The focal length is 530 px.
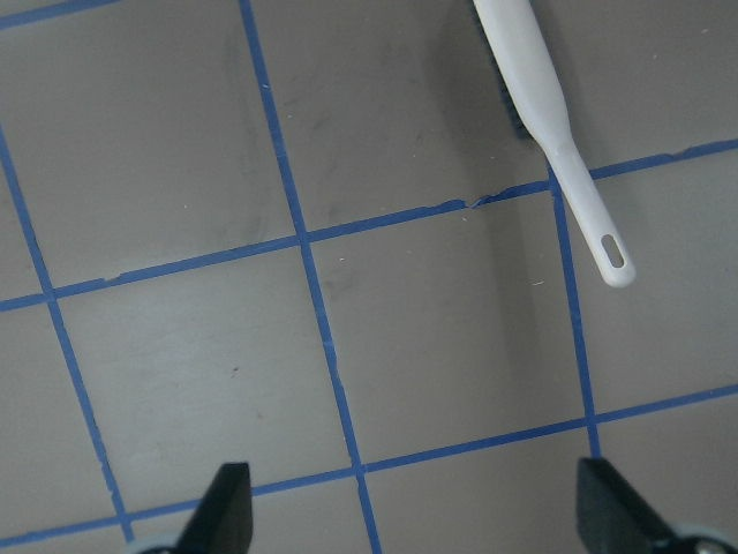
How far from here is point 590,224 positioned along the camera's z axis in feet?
1.38

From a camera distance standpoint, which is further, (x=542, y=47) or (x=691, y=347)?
(x=691, y=347)

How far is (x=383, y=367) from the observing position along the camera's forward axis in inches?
20.49

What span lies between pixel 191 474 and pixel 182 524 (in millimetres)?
58

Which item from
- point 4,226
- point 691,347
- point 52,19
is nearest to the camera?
point 52,19

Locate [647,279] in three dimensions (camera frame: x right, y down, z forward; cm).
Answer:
(26.0, 0.6, 51.0)

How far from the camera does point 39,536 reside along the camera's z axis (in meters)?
0.55

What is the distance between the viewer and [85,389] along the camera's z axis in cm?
51.8

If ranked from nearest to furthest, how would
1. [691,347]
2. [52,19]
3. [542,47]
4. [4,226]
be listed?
1. [542,47]
2. [52,19]
3. [4,226]
4. [691,347]

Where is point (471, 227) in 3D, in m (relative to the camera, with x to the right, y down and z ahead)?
(0.089, -0.042, 0.497)

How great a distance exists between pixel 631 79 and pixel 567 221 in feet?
0.45

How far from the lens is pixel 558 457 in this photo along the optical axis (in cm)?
54.2

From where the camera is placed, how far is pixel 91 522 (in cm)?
54.5

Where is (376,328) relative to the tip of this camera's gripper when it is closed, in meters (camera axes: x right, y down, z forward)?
(-0.010, -0.007, 0.353)

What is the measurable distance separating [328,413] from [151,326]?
0.622 ft

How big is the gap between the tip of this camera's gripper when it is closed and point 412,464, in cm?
40.4

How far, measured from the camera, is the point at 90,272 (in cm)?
49.7

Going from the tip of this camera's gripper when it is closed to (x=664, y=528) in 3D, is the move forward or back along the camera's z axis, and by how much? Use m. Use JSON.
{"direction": "back", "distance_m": 0.048}

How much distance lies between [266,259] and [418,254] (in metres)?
0.14

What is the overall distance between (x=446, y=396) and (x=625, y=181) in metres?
0.26

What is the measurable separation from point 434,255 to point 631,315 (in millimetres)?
202

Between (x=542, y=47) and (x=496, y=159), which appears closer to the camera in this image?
(x=542, y=47)

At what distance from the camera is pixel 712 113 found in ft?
1.58

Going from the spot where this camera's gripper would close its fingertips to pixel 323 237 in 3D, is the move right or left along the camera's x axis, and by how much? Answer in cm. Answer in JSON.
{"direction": "left", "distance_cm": 6.0}

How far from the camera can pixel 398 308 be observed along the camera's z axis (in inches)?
20.08

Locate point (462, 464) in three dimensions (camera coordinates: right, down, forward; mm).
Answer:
(88, 194, 541)
